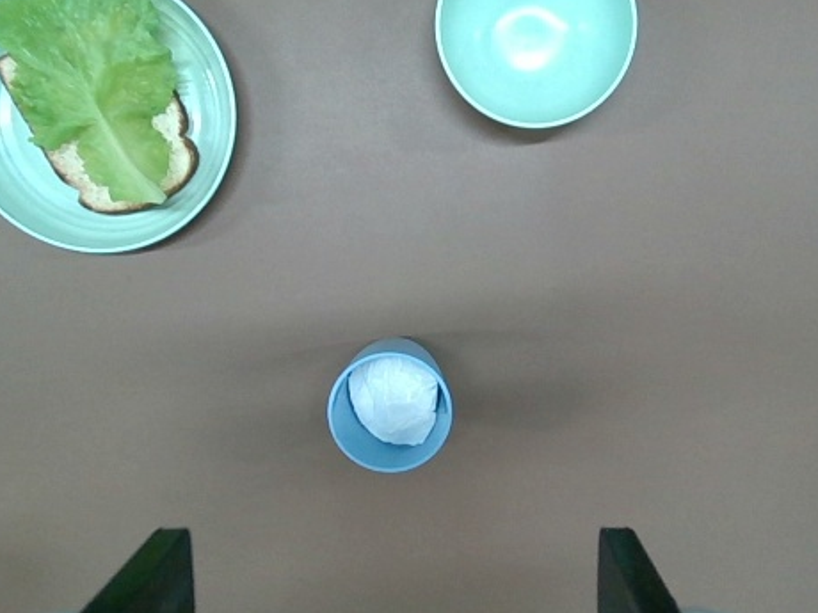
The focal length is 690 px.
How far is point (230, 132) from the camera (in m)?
0.494
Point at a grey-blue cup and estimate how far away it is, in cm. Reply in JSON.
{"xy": [374, 453], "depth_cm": 46.4}
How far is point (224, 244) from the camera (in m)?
0.524
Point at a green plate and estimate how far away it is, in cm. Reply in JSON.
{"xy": [6, 167], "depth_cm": 50.0}
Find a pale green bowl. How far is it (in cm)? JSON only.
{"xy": [536, 9], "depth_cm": 49.8}
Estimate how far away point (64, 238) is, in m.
0.500
